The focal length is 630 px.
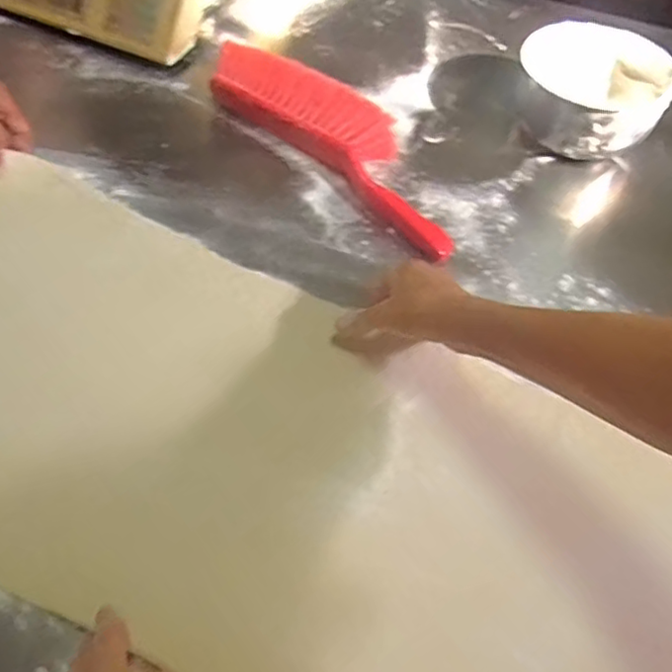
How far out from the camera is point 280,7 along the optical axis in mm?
996

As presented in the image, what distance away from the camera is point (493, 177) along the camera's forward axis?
727mm

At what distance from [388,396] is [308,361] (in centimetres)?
7.7

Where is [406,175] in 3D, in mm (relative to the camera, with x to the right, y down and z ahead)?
(80, -182, 714)

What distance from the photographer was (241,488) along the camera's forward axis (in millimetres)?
503

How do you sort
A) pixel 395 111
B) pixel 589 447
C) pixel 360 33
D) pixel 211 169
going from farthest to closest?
pixel 360 33
pixel 395 111
pixel 211 169
pixel 589 447

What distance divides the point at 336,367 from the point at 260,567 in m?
0.17

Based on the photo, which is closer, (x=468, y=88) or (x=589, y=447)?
(x=589, y=447)

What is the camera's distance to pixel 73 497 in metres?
0.49

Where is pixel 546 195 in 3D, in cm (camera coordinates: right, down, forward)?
(23.8, -15.9, 71.4)

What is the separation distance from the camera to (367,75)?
0.84 meters

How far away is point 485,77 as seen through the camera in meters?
0.82

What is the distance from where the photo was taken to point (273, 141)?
0.73m

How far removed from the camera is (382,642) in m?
0.43

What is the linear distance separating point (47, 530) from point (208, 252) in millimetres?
292

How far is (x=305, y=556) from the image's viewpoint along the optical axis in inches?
18.55

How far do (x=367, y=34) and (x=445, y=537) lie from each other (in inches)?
28.48

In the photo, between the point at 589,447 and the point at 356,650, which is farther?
the point at 589,447

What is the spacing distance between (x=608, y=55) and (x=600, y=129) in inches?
5.58

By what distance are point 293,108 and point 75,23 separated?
0.37 meters

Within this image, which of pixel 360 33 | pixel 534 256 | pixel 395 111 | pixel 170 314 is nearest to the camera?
pixel 170 314

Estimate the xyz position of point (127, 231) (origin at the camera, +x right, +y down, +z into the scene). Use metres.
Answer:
(-0.212, -0.106, 0.642)

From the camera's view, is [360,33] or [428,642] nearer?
[428,642]
